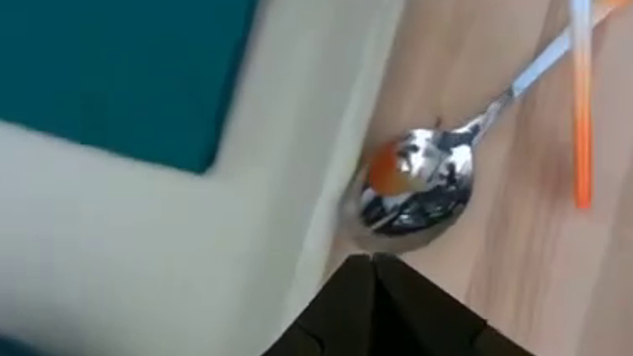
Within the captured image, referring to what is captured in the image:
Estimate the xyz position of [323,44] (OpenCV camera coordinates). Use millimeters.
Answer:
(3, -57, 232)

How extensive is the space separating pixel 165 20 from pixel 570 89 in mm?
172

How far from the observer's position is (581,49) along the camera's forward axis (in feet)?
0.72

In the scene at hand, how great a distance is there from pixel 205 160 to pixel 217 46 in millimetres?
50

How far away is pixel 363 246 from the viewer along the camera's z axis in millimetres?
215

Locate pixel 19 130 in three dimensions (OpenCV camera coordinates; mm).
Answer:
(-138, -22, 247)

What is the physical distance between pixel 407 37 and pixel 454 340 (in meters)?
0.18

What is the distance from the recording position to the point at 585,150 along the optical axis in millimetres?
216

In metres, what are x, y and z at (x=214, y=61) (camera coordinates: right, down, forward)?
(-0.044, -0.050, 0.234)

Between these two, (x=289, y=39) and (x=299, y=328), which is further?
(x=289, y=39)

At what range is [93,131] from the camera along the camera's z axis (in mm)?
239

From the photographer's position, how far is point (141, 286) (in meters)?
0.23

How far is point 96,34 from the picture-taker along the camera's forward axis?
24.2 centimetres

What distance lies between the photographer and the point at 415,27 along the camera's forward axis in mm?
229

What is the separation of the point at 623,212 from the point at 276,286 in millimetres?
140

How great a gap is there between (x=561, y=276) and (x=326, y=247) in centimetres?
9.3

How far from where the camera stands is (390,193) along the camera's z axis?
208 millimetres

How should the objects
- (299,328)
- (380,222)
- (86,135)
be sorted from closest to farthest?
(299,328) < (380,222) < (86,135)

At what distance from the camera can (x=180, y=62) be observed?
9.26 inches

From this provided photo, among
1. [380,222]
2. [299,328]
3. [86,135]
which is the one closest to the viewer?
[299,328]

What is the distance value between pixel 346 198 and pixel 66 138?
0.429ft

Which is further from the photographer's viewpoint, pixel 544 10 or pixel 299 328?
pixel 544 10
